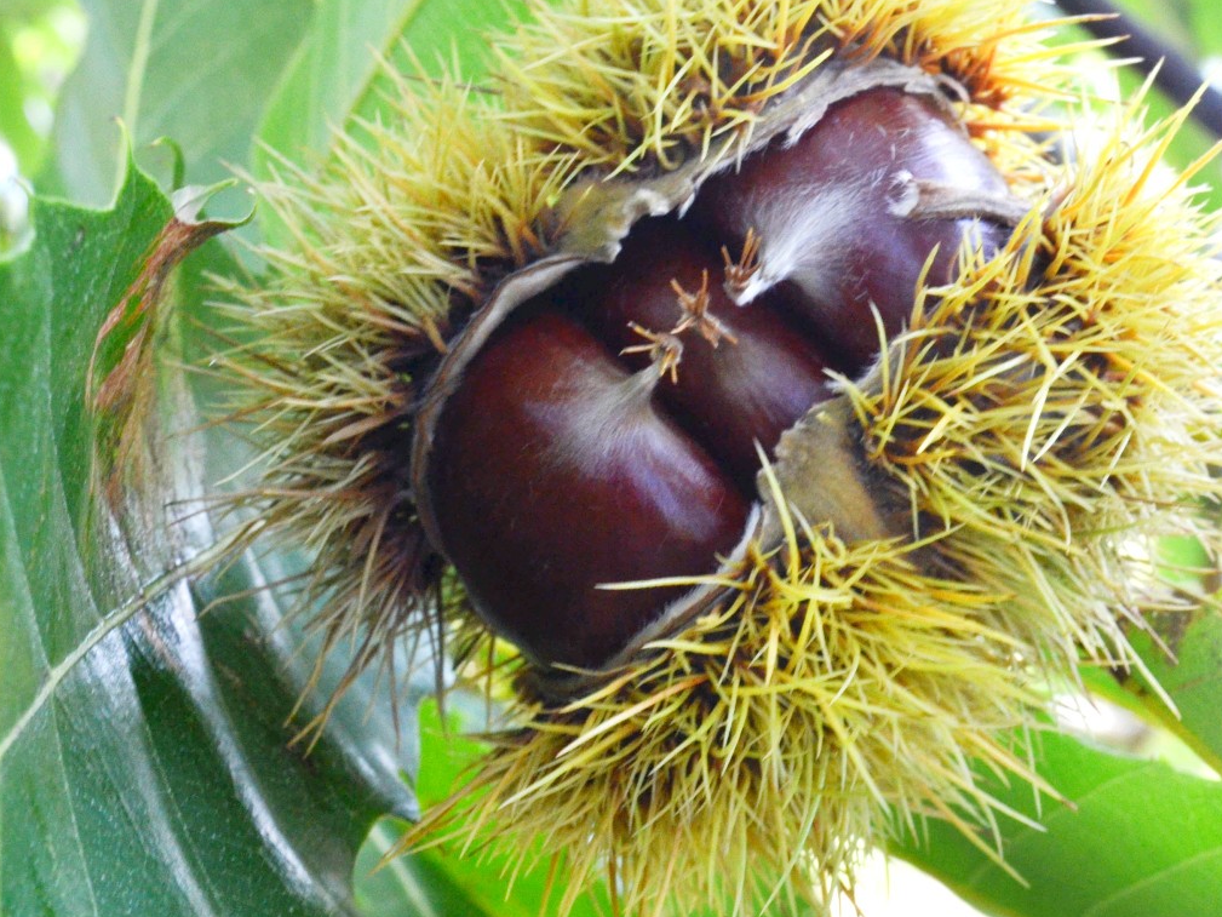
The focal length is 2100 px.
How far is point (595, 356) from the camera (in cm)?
15.6
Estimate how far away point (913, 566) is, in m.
0.155
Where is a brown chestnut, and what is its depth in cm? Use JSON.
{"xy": [572, 492], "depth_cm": 15.0}
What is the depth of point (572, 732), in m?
0.156
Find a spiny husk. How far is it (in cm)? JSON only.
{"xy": [942, 417], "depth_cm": 15.0}
